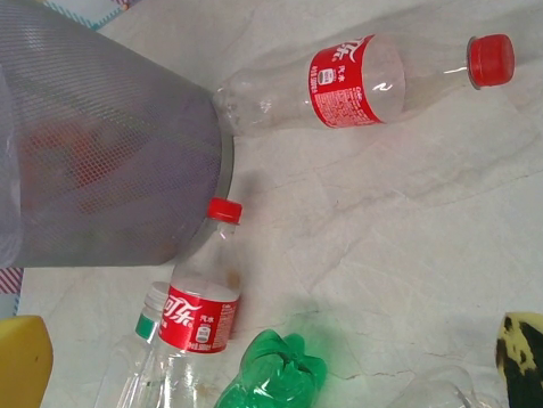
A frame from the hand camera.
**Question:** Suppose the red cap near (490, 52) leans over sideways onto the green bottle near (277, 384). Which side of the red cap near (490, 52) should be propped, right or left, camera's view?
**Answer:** left

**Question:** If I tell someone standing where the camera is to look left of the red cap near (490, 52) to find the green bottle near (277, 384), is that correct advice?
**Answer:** yes

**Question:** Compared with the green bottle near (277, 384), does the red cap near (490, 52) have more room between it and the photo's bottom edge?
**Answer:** yes

